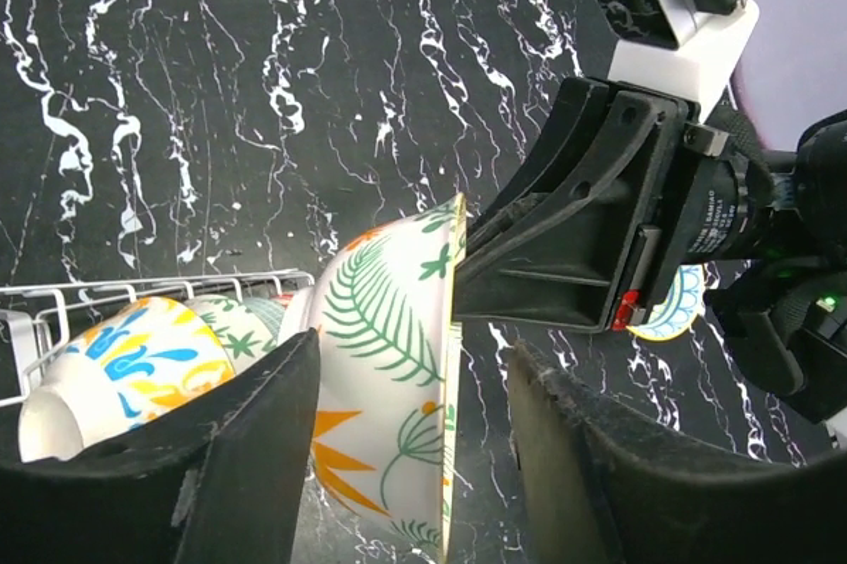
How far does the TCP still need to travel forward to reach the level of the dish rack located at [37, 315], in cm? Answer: Approx. 15 cm.
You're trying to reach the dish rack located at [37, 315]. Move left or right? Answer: Easy: left.
